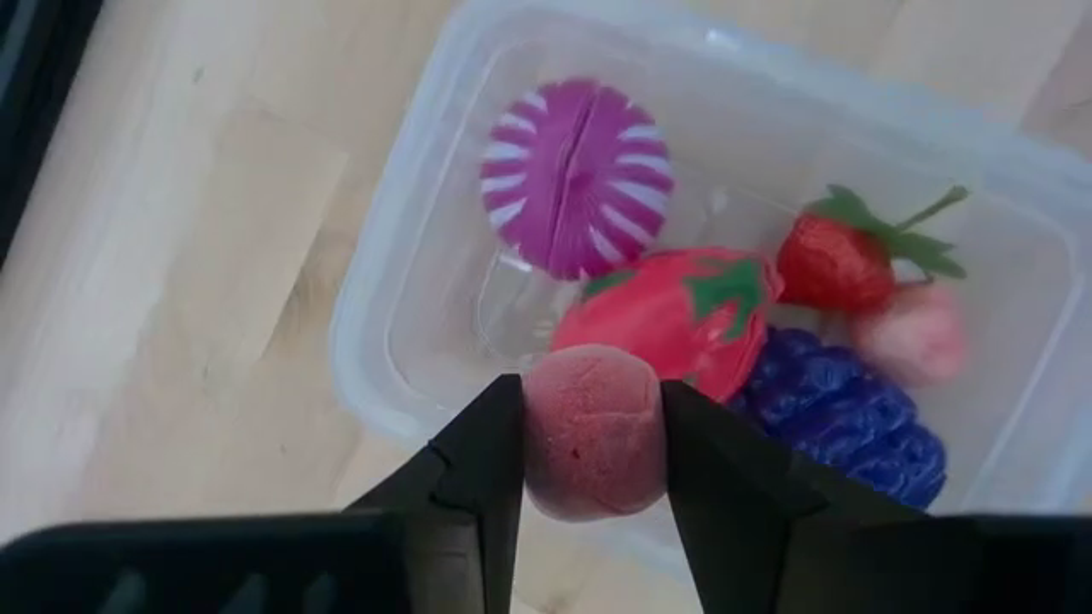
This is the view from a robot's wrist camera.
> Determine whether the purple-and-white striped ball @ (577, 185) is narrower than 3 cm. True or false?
False.
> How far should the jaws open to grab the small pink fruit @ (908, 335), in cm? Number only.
2.6
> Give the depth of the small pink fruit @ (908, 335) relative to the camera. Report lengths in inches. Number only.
5.8
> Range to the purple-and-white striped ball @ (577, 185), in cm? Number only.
14.1
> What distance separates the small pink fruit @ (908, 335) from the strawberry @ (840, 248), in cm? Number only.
3.0
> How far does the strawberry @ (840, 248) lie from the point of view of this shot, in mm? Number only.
146
